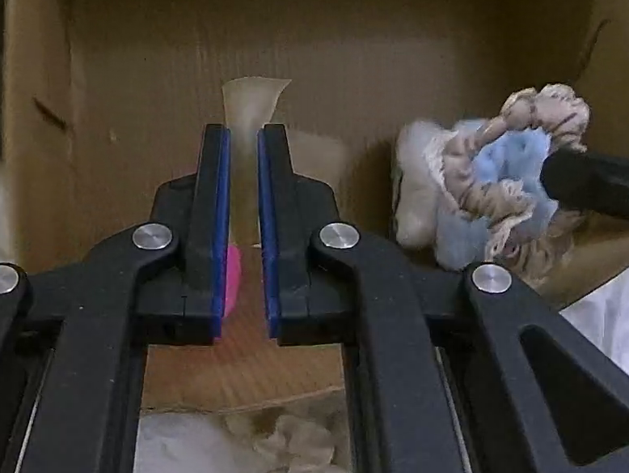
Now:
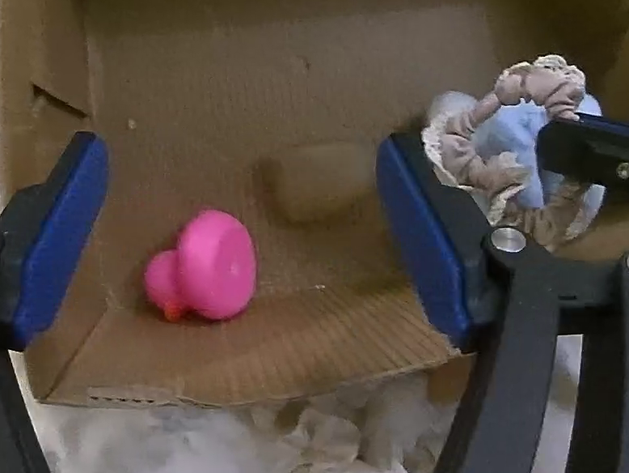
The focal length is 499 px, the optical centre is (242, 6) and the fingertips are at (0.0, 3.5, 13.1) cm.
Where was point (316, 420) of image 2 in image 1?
[292, 426]
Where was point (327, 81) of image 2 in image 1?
[304, 104]
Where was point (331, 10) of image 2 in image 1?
[310, 36]
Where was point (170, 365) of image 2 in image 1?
[162, 374]
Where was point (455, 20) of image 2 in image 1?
[428, 52]
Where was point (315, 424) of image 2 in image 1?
[291, 430]
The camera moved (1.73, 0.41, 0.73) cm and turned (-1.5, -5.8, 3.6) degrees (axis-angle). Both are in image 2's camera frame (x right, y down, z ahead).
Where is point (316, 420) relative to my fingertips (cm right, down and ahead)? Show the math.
In image 1: (292, 426)
Lens distortion: large, but it has little effect on this depth
Corrected for the turn = (292, 426) rotated by (1.5, 5.8, -3.6) degrees = (368, 406)
Shift in x = 368 - 316 = 52 px
Pixels from centre = 368 - 242 = 126 px
Depth = (focal length · move right - pixels from centre · move ahead) / shift = (499 · 1.73 - 126 · 0.73) / 52 = (863.27 - 91.98) / 52 = 771.29 / 52 = 14.8 cm
Right of the camera ≈ 3.0 cm
Down from the camera ≈ 16.7 cm
Offset = (right, down, depth) - fingertips = (3.0, 16.7, 14.8) - (0.0, 3.5, 13.1) = (3.0, 13.2, 1.7) cm
Between the fingers? no
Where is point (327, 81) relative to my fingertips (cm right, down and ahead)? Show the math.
In image 1: (304, 104)
Lens distortion: small
Corrected for the turn = (304, 104) rotated by (1.5, 5.8, -3.6) degrees = (361, 86)
Shift in x = 361 - 327 = 34 px
Pixels from centre = 361 - 242 = 119 px
Depth = (focal length · move right - pixels from centre · move ahead) / shift = (499 · 1.73 - 119 · 0.73) / 34 = (863.27 - 86.87) / 34 = 776.4 / 34 = 22.8 cm
Right of the camera = (x - centre x) · depth / focal length = (327 - 242) · 22.8 / 499 = 3.9 cm
Down from the camera = (y - centre y) · depth / focal length = (81 - 6) · 22.8 / 499 = 3.4 cm
Offset = (right, down, depth) - fingertips = (3.9, 3.4, 22.8) - (0.0, 3.5, 13.1) = (3.9, -0.1, 9.7) cm
Between the fingers? no
